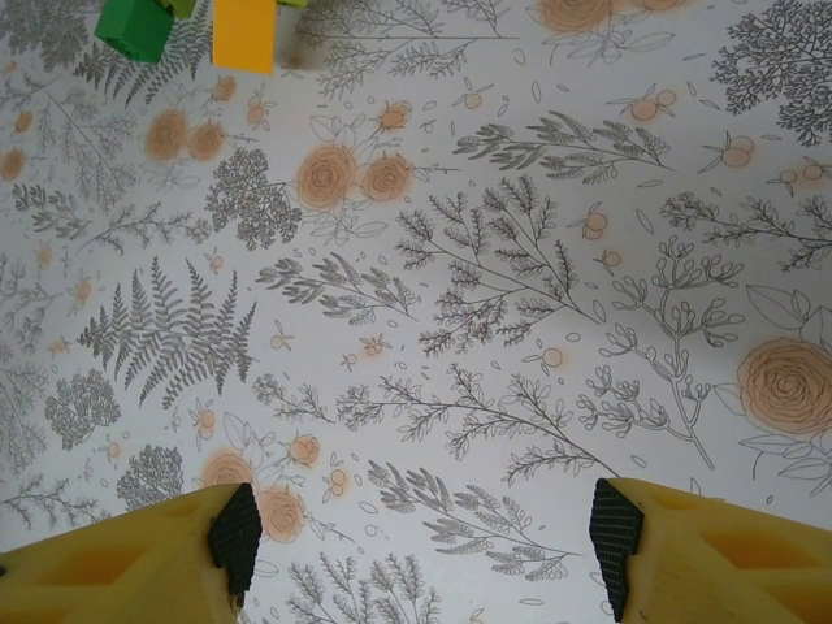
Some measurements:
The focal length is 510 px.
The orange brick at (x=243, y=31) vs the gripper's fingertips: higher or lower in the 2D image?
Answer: Higher.
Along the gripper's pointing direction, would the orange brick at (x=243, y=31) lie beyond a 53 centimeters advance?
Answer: No.
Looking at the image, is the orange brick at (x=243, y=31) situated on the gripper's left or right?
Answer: Left.
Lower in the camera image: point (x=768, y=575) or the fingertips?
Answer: Point (x=768, y=575).
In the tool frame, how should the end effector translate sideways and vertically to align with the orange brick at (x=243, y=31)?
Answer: 9.4 centimeters to the left; 9.4 centimeters up.
